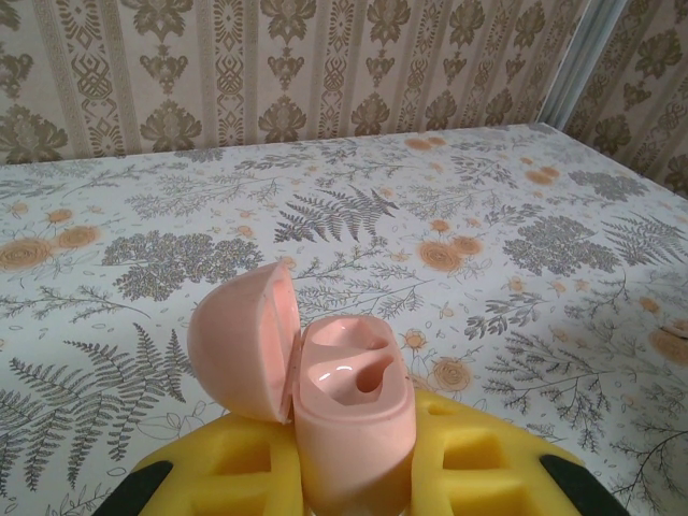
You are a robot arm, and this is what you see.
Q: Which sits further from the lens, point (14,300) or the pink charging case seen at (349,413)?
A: It's point (14,300).
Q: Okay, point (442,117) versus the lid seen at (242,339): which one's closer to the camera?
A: The lid seen at (242,339), I think.
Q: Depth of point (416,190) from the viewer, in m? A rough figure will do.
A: About 0.52 metres from the camera.
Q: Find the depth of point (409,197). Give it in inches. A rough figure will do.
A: It's 20 inches away.
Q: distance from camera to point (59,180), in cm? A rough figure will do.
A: Point (59,180) sits about 42 centimetres away.
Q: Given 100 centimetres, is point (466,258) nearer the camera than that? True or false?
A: True
